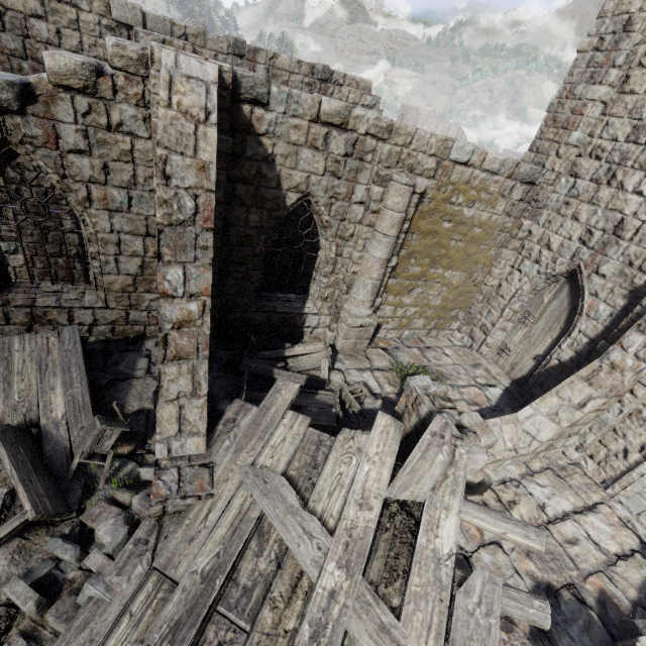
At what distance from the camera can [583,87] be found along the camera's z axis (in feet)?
27.2

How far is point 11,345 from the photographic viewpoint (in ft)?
20.2

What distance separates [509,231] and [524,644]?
31.7 ft

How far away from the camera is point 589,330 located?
8359 millimetres

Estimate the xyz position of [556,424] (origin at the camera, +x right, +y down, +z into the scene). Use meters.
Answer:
(5.41, 2.35, 7.48)

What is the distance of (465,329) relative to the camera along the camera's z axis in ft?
39.3

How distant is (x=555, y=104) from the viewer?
8945 millimetres

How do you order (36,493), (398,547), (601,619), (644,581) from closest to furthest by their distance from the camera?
(398,547) < (36,493) < (601,619) < (644,581)

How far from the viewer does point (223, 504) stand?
4.55 meters

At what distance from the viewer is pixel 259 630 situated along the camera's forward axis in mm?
3645

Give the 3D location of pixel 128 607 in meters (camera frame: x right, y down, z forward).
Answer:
(-2.32, 3.40, 3.86)

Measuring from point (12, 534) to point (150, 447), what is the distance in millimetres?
2003

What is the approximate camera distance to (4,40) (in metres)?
7.20

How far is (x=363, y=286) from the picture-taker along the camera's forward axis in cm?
887

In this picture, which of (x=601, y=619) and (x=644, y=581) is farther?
(x=644, y=581)

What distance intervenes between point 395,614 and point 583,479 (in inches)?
283

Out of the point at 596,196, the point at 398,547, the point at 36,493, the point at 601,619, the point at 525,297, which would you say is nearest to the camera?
the point at 398,547

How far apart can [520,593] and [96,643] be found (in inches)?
192

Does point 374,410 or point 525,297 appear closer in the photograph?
point 374,410

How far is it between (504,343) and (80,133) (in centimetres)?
1235

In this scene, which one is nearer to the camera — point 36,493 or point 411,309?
point 36,493

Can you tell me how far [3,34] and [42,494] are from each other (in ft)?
31.7

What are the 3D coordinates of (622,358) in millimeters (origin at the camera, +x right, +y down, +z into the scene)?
(6609, 791, 7133)
